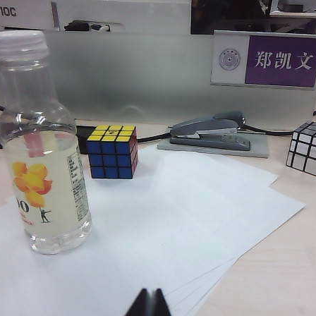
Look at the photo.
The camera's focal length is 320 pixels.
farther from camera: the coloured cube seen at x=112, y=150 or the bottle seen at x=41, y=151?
The coloured cube, I'd say.

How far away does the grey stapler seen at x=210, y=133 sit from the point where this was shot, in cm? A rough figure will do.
Around 53 centimeters.

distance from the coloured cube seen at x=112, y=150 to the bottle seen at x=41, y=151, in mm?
It's about 160 millimeters.

